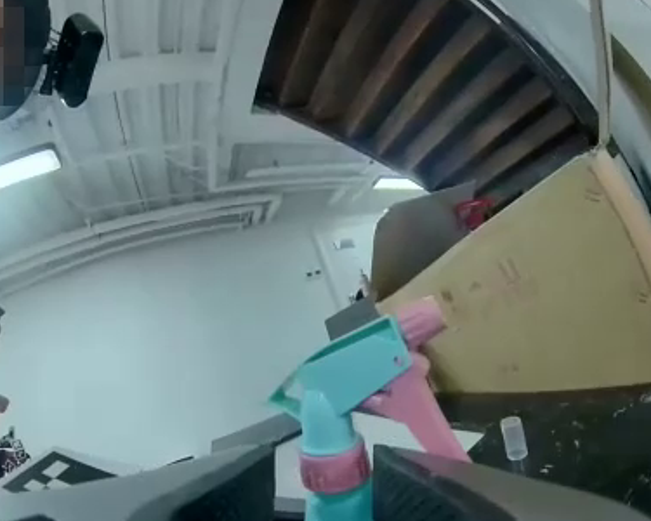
### How far does the pink collar located at (334,469) lie from the point of view of this shot? [m]
Close to 0.08 metres.

### For this image, determine the depth of the spot at (210,283). [m]
I'd say 2.39 metres.

### Report the point-to-point distance between the pink collar located at (334,469) and the spot at (98,249). [m]
That's roughly 2.82 metres.

### Distance of the spot at (91,403) from the lens? [m]
I'd estimate 1.55 metres.

### The spot at (519,153) — depth? [m]
Maybe 1.62 metres.

